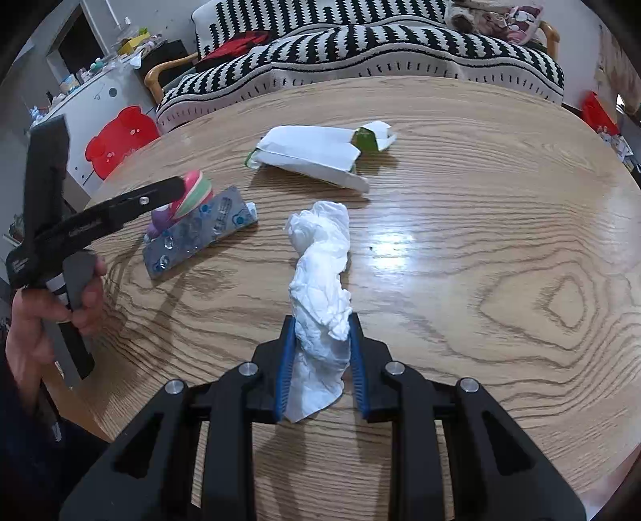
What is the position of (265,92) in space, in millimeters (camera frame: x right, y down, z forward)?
(-192, -573, 665)

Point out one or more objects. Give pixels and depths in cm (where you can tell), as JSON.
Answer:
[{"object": "white cabinet", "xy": [88, 99]}, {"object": "twisted white tissue", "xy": [321, 264], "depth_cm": 12.1}, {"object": "wooden table", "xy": [501, 240], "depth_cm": 13.2}, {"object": "red bear-shaped stool", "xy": [120, 140]}]

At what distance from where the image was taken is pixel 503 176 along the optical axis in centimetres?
15.7

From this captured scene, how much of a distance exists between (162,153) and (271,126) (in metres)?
0.251

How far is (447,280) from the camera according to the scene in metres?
0.130

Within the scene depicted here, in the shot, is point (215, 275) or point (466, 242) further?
point (215, 275)

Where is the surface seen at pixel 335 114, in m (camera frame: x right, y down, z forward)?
(0.016, -0.180, 0.259)

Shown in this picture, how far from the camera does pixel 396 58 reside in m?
0.513

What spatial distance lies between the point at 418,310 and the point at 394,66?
0.758m

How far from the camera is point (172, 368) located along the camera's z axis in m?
0.139

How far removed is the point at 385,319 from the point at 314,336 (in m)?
0.042

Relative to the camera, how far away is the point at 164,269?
17.7 cm

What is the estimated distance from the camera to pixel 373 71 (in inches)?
22.27

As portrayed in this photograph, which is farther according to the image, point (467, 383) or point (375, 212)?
point (375, 212)

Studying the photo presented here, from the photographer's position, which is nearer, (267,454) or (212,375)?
(267,454)

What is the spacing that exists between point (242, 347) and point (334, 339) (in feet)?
0.212

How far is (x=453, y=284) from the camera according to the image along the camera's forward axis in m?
0.127

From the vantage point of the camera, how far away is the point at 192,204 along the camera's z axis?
0.178m
